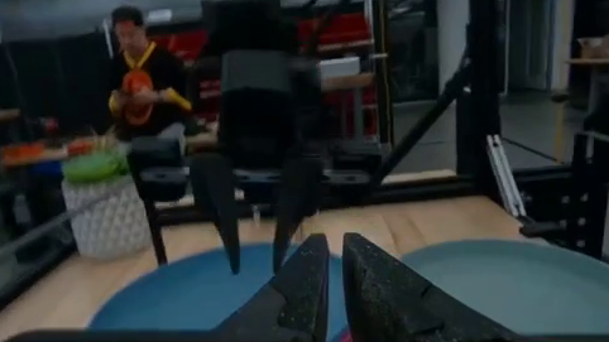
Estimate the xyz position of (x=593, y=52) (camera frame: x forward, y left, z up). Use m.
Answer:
(3.967, -2.796, 1.150)

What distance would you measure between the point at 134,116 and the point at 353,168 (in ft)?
8.75

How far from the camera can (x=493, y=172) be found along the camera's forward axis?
72.9cm

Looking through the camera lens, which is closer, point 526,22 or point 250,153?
point 250,153

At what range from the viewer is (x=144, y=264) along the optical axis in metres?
0.62

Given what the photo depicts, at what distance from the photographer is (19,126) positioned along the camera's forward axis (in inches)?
143.36

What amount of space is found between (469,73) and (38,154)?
10.118 ft

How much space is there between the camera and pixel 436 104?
2.375 ft

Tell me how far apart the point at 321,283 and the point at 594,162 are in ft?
2.63

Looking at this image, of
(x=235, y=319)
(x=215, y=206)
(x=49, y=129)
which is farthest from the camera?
(x=49, y=129)

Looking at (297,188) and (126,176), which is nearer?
(297,188)

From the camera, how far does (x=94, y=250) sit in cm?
64.9

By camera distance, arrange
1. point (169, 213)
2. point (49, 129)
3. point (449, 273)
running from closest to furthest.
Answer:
point (449, 273) → point (169, 213) → point (49, 129)

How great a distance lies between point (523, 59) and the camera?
4542 millimetres

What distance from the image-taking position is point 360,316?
0.282ft

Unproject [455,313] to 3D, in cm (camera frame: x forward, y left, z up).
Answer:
(6.3, -2.4, -2.2)

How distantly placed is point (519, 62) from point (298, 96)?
198.19 inches

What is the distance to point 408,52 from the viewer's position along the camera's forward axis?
4.42 m

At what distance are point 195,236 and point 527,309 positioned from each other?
21.23 inches

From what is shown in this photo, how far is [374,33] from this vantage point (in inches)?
149.54

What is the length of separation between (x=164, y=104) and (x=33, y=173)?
1055mm

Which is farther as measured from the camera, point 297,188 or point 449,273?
point 449,273

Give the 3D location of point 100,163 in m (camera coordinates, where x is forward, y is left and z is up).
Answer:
(0.654, 0.328, 0.012)
